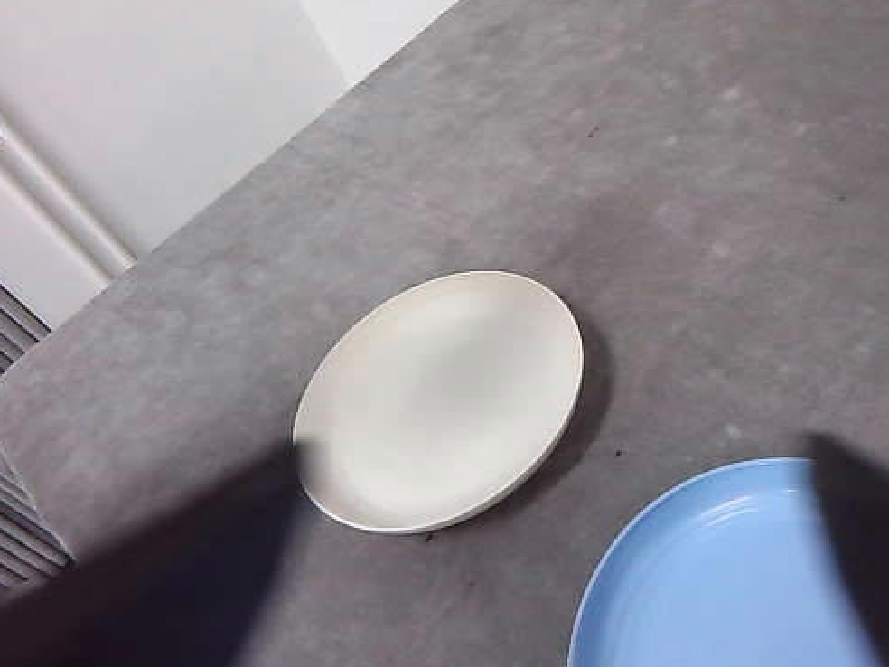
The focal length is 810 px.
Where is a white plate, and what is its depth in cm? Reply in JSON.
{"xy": [443, 400], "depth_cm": 54.9}
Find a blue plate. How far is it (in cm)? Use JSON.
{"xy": [741, 602], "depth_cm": 39.2}
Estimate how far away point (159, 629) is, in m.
0.087
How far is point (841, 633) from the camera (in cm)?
37.1
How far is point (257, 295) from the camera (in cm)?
69.7
